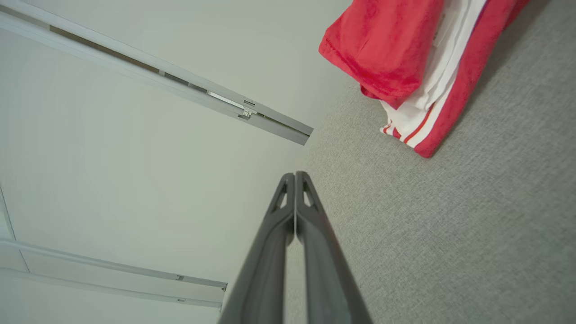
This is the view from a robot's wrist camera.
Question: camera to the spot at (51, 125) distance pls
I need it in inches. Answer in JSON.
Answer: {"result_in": 28.1}

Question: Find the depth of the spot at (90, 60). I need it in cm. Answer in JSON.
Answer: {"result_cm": 61.6}

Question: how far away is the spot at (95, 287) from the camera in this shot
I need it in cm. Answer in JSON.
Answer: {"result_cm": 105.2}

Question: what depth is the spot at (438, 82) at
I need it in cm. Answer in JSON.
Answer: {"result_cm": 17.2}

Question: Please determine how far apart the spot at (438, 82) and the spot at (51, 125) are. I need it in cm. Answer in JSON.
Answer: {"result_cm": 106.8}

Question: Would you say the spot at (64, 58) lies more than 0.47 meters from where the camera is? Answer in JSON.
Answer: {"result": true}

